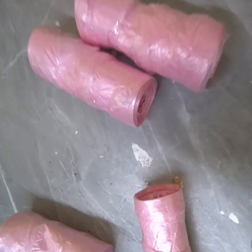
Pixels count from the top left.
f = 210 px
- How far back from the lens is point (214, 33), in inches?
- around 5.0 in
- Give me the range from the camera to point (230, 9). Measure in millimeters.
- around 148 mm
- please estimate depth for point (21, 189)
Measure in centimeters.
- around 22.9 cm
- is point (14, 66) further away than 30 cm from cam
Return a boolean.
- false
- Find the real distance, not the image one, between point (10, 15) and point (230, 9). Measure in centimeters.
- around 20.1 cm
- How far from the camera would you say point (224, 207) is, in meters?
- around 0.150 m
